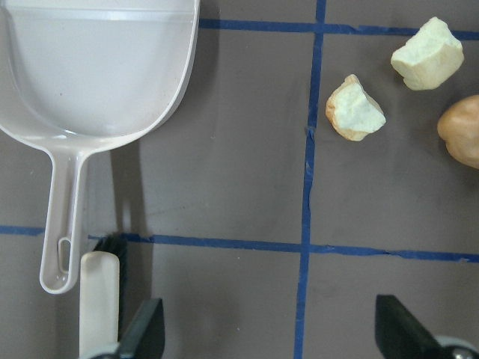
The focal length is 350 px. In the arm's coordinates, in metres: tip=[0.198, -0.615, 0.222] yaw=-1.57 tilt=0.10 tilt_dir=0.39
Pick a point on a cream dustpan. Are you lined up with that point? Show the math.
Cream dustpan: pixel (95, 71)
Where the gripper would land: (260, 226)
Error right in the picture ≈ -0.178 m
Error up in the picture ≈ 0.176 m
Picture right, in the arm's axes = (cos(yaw), sin(yaw)) = (cos(-1.57), sin(-1.57)) = (0.001, -1.000)
Picture up, in the arm's axes = (-sin(yaw), cos(yaw)) = (1.000, 0.001)
Move = error right × picture right + error up × picture up = -0.178 × (0.001, -1.000) + 0.176 × (1.000, 0.001) = (0.176, 0.178) m
New position = tip + move = (0.198, -0.615) + (0.176, 0.178) = (0.374, -0.437) m
Distance to move = √(0.176² + 0.178²) = 0.250 m
Lined up (within 0.02 m)? 0.250 ≥ 0.02, so no
